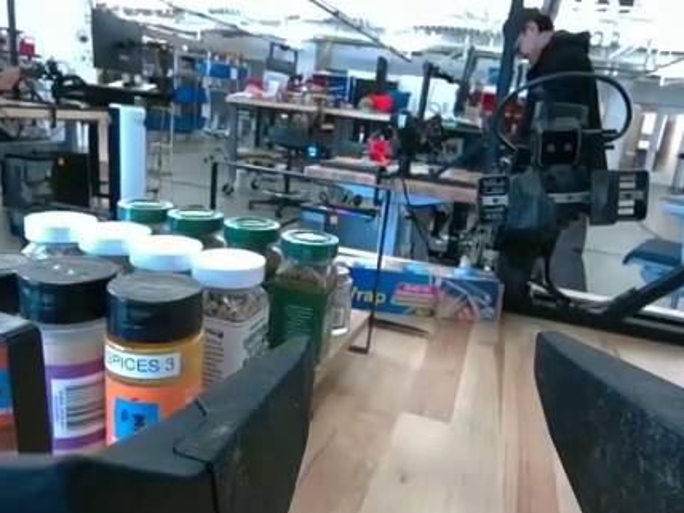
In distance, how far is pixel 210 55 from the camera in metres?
4.739

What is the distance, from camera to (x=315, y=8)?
15.300 feet

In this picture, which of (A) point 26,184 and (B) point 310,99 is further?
(B) point 310,99

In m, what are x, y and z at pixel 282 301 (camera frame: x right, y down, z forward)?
(-0.045, 0.034, 0.399)

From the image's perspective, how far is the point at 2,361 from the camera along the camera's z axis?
28.4 centimetres

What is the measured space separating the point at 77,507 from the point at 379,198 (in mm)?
2504

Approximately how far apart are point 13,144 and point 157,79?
1264 mm

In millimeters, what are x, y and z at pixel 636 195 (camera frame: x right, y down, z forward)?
(318, -66, 534)

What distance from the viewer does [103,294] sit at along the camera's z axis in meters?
0.262

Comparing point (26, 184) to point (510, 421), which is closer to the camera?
point (510, 421)

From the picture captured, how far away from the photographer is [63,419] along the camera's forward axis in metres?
0.267

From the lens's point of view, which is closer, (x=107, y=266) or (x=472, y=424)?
(x=107, y=266)

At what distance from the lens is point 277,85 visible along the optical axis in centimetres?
462.8

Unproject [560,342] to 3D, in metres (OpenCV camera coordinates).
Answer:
(0.042, 0.016, 0.095)

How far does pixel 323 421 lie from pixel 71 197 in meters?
3.728

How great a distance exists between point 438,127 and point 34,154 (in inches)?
106.48

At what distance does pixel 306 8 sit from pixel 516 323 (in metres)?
4.642

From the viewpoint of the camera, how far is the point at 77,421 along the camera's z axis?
270 millimetres

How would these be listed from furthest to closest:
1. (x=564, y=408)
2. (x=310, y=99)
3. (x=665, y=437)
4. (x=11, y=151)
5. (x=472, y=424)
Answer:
(x=310, y=99) > (x=11, y=151) > (x=472, y=424) > (x=564, y=408) > (x=665, y=437)

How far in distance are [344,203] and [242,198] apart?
214.0 centimetres

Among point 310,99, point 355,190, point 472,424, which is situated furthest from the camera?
point 310,99

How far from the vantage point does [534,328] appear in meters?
0.671

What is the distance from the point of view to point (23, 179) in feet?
11.782
